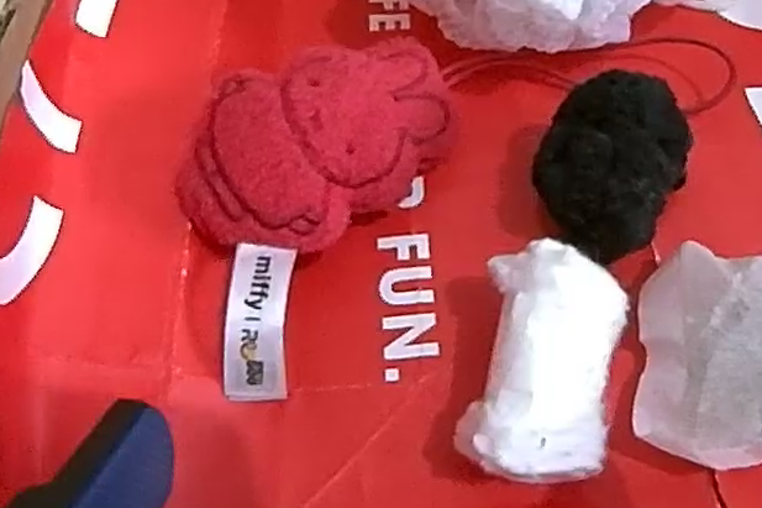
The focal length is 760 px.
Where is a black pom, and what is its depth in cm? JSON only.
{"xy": [610, 163], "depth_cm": 16.8}
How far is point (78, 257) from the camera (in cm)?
15.3
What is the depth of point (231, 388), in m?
0.156
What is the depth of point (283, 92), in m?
0.168
